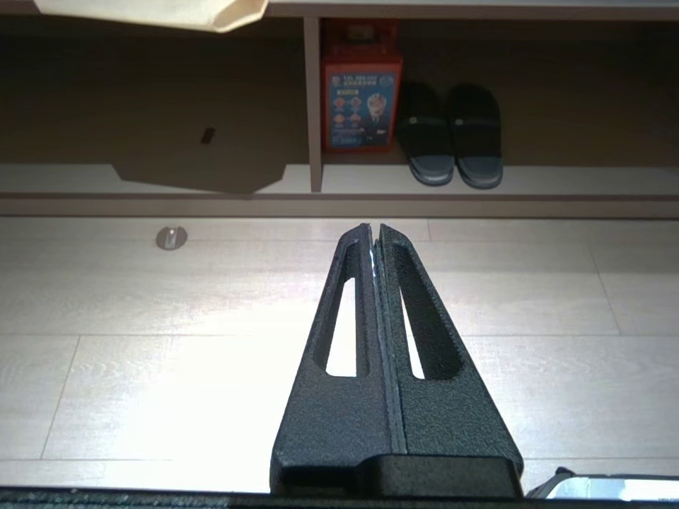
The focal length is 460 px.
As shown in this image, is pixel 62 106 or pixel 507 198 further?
pixel 62 106

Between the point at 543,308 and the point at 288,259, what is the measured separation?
1.526 feet

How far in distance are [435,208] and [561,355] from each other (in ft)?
1.11

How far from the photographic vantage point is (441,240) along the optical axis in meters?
0.89

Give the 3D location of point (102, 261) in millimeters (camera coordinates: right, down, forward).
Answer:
(-437, 13, 837)

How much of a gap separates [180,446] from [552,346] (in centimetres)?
61.8

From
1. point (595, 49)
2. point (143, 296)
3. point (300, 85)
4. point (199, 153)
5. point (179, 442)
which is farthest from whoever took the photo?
point (595, 49)

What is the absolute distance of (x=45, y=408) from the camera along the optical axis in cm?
69.2

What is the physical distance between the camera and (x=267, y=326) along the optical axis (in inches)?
30.63

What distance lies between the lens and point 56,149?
890 millimetres

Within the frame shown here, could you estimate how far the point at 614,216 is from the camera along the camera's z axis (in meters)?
0.91

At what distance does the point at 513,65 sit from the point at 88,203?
957mm

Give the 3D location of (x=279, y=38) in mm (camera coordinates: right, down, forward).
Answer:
(-142, -515, 1094)

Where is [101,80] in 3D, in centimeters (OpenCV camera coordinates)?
(-52.5, -38.5, 100.3)

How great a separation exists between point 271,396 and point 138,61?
81.9cm

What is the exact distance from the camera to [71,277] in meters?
0.82

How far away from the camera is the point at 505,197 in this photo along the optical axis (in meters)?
0.86

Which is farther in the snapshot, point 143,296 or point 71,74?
point 71,74

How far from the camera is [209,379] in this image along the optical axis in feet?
2.38

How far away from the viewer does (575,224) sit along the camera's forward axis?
91.4 centimetres

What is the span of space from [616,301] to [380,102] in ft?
1.81

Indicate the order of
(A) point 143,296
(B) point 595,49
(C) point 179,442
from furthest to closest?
(B) point 595,49, (A) point 143,296, (C) point 179,442

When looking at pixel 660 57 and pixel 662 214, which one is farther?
pixel 660 57
